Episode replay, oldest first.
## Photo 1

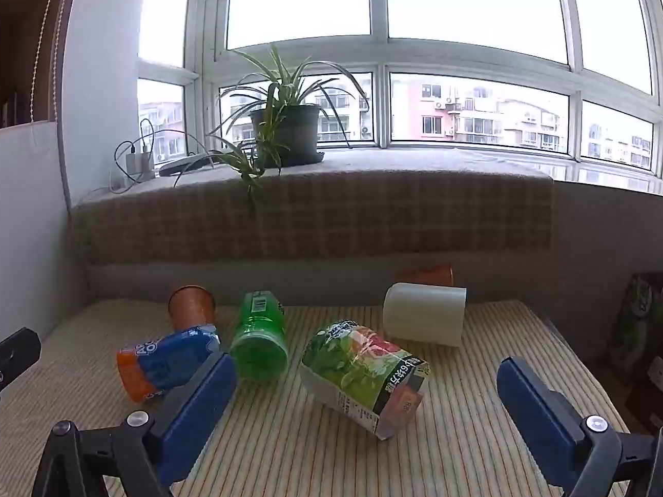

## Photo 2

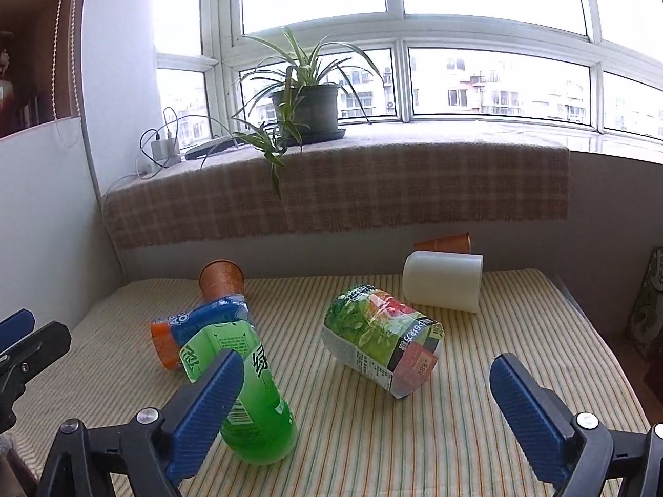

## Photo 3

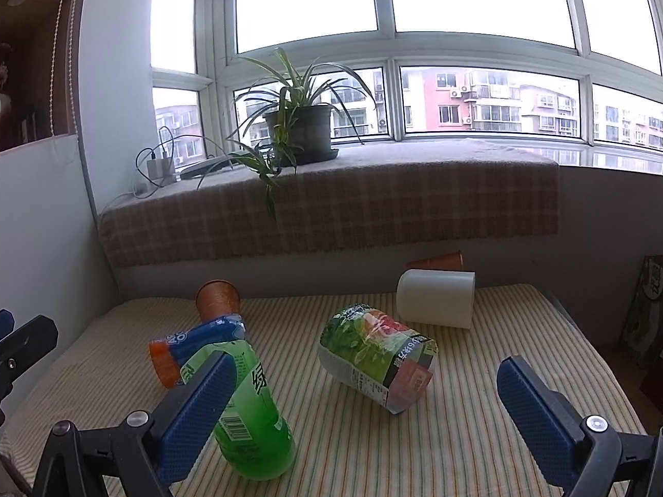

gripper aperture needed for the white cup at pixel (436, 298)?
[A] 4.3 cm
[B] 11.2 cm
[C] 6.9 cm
[C] 6.9 cm
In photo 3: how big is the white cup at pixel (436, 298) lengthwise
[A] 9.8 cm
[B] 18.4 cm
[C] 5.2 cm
[A] 9.8 cm
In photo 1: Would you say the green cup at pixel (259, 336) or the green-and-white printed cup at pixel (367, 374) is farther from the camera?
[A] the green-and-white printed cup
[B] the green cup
[B] the green cup
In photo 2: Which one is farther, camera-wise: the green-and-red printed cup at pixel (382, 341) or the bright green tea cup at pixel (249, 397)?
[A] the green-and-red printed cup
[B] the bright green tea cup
[A] the green-and-red printed cup
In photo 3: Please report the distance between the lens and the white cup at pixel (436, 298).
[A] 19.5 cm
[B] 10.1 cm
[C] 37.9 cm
[C] 37.9 cm
